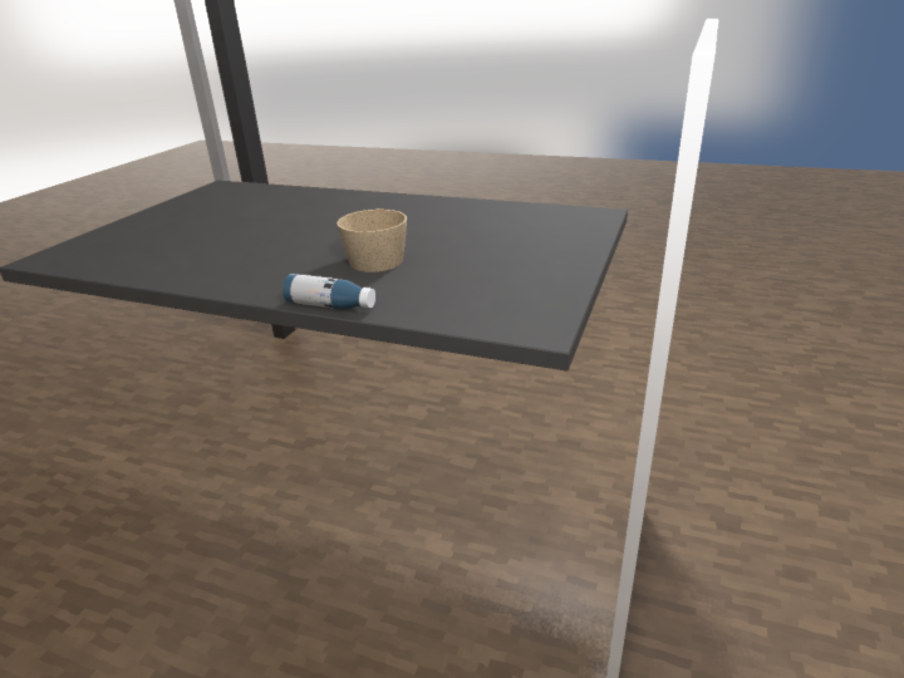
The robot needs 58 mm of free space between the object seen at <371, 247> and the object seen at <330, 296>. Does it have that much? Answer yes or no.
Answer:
yes
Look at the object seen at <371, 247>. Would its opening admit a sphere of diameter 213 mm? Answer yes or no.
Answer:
no
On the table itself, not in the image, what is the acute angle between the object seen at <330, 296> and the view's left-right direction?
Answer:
20°
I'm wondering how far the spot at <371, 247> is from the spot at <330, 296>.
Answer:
159 mm
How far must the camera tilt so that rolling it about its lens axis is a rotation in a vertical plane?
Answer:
29°
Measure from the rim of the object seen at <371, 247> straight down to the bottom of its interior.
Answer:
72 mm
